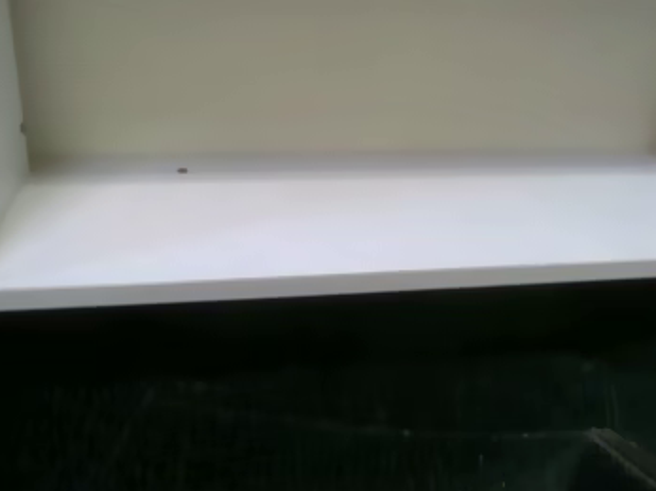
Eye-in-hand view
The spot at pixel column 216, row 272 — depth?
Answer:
Its depth is about 315 millimeters.
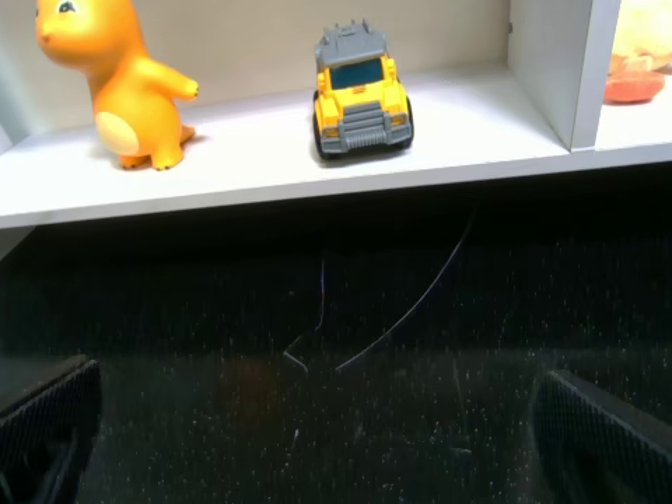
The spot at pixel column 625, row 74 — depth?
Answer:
Its depth is about 307 millimeters.
